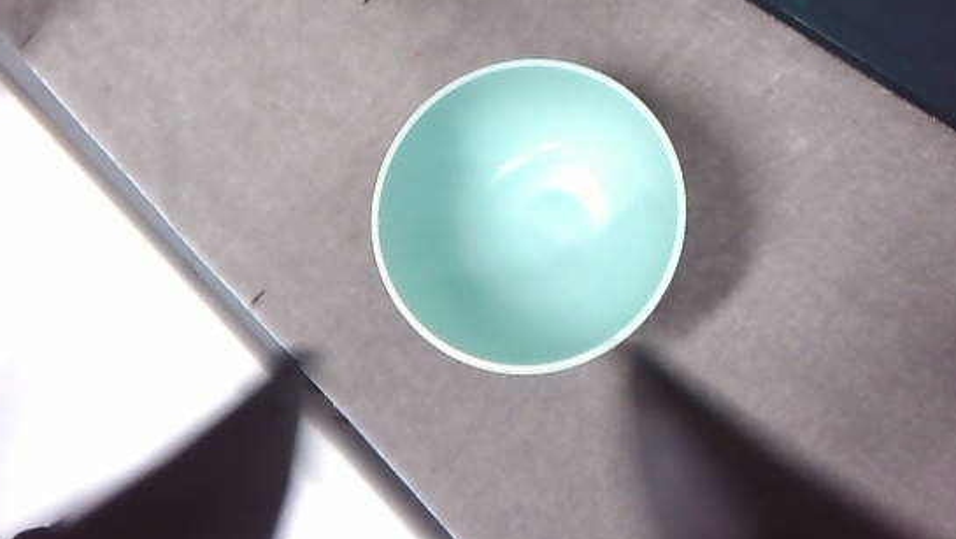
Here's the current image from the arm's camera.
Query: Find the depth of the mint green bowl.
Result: 13.6 inches
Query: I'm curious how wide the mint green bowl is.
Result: 4.6 inches
